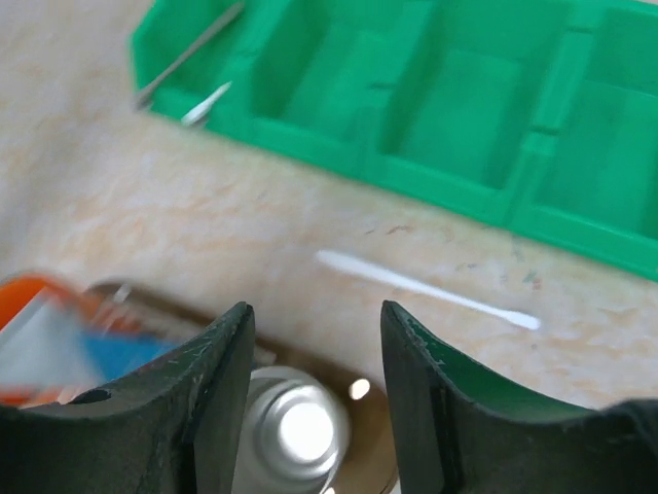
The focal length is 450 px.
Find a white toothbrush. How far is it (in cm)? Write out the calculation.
Location: (345, 262)
Edge pixels: (317, 254), (539, 327)
Span in the image = √((539 - 317)² + (327 - 254)²) = 234 px
Real span ≈ 18.6 cm
Distance from the camera = focal length · real span / span in the image = 450 · 18.6 / 234 = 35.8 cm
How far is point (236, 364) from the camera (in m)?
0.12
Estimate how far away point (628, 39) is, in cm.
33.5
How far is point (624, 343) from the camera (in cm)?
32.3
